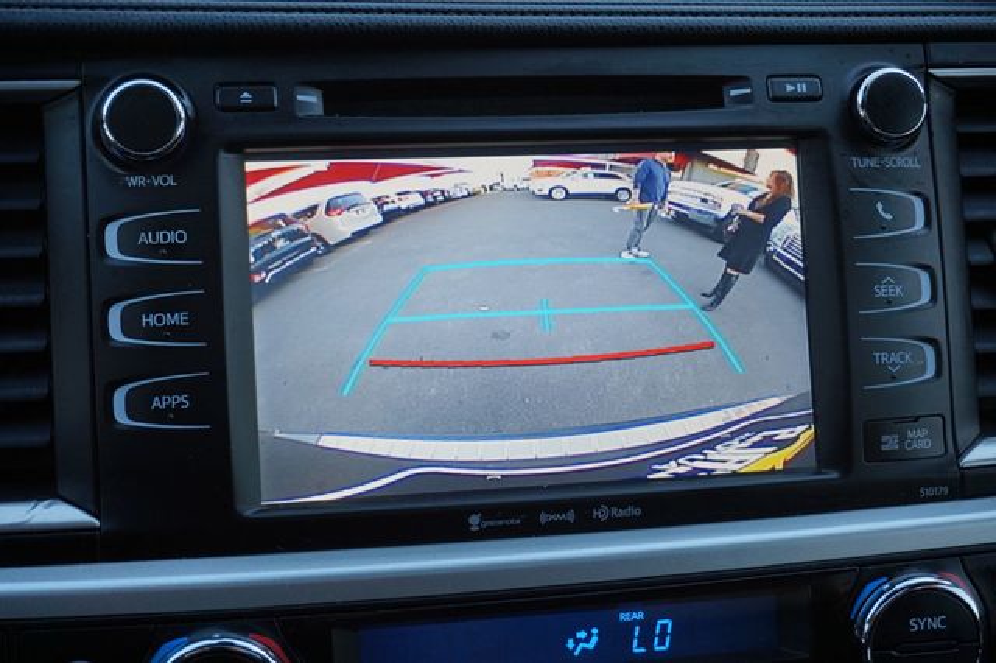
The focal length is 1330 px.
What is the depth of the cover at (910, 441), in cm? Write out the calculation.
Endpoints: (864, 442), (945, 436)
Actual span: about 2.6 cm
Apparent span = sqrt((945 - 864)^2 + (442 - 436)^2) = 81 px
Depth = focal length * actual span / apparent span = 1330 * 2.6 / 81 = 42.7 cm
